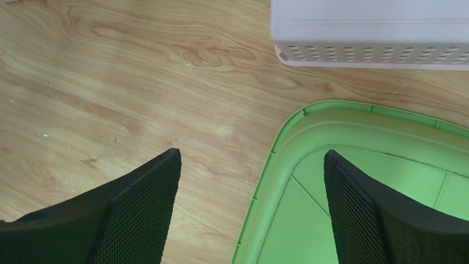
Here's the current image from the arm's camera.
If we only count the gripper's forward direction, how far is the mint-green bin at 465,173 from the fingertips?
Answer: 0.032 m
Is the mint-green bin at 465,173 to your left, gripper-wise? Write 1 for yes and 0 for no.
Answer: 0
